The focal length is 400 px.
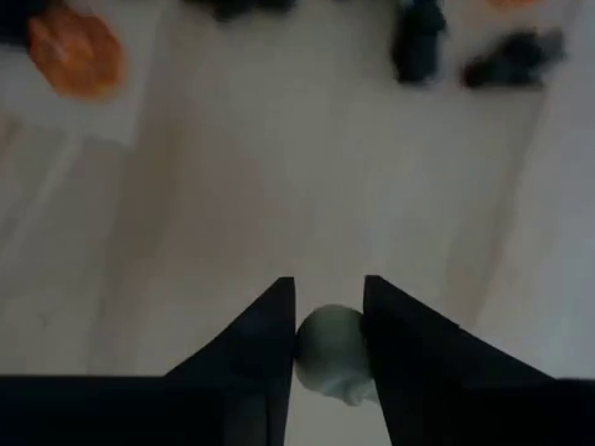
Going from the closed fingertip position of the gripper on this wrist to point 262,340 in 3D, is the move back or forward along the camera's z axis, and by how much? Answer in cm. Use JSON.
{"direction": "back", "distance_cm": 3.9}

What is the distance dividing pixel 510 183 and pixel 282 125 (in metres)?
0.09

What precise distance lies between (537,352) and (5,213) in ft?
0.67

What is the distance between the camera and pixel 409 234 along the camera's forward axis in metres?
0.15

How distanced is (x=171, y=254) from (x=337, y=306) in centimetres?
5.9

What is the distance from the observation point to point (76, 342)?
0.417 feet

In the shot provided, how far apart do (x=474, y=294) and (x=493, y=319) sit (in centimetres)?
1.5

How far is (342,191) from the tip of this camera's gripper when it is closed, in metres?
0.04

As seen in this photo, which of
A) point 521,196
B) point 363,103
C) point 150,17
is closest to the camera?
point 150,17

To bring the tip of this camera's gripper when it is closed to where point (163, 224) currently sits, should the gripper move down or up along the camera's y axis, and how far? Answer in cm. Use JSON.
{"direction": "up", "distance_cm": 1.9}

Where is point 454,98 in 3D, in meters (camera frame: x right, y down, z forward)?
(0.055, -0.044, 0.145)

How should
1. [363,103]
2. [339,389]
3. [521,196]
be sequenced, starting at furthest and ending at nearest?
[521,196]
[363,103]
[339,389]

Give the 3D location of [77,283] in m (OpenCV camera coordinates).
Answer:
(-0.069, 0.019, 0.124)

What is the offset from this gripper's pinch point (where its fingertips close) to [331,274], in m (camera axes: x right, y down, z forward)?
(0.005, -0.001, 0.036)

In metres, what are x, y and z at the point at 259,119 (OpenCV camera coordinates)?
(-0.012, -0.033, 0.130)

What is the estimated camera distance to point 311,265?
5.63 inches

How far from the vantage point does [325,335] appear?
9.5 cm

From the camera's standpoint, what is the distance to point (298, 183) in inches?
5.38

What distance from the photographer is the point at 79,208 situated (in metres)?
0.12

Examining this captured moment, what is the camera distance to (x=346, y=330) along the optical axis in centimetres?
9.6

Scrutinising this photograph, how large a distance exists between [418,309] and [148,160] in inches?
3.50

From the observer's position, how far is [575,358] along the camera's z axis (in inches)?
7.12

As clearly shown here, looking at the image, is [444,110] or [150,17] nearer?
[150,17]

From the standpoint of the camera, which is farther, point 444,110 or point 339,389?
point 444,110

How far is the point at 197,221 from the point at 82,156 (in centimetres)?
3.9

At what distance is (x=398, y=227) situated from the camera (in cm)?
14.9

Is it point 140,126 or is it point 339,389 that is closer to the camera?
point 339,389
